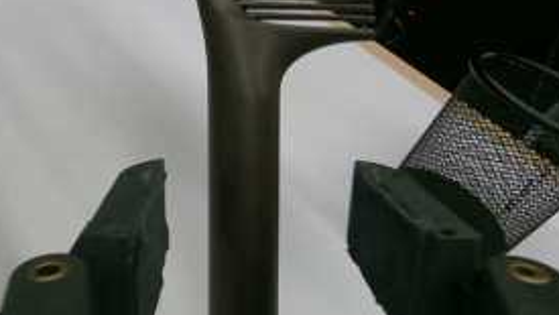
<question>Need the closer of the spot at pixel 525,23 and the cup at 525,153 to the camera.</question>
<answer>The cup at 525,153.</answer>
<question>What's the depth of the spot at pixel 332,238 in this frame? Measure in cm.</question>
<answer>That's 24.8 cm.</answer>
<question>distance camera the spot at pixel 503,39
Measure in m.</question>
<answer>Roughly 1.703 m.</answer>
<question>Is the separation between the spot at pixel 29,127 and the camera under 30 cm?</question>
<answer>Yep.</answer>
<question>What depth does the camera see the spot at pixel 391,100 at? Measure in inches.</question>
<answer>It's about 16.4 in away.</answer>
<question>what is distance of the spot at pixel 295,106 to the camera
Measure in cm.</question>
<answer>I'd say 34.2 cm.</answer>
